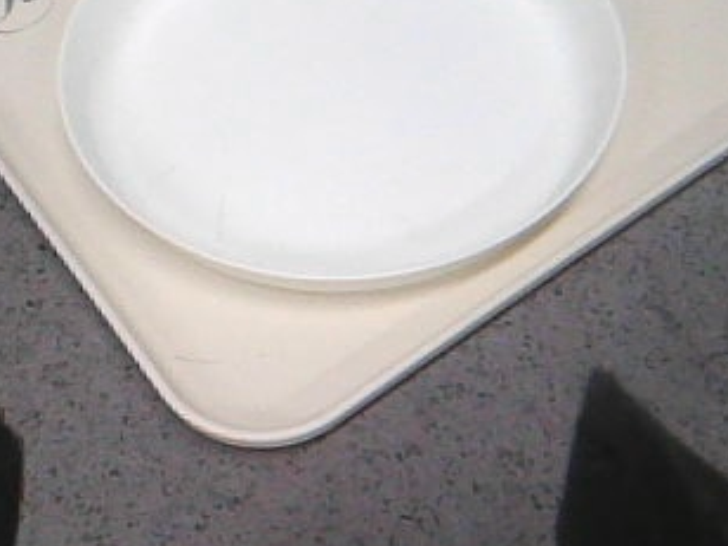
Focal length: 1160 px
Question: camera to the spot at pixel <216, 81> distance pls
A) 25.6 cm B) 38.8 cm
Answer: B)

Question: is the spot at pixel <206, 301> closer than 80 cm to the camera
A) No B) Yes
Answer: B)

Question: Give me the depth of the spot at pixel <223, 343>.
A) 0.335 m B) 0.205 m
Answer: A)

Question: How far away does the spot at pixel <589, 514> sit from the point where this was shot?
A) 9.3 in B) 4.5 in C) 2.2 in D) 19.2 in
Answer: B)

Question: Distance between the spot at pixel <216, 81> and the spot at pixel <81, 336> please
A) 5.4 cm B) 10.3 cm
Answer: B)

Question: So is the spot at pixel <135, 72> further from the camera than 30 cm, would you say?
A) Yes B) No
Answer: A)

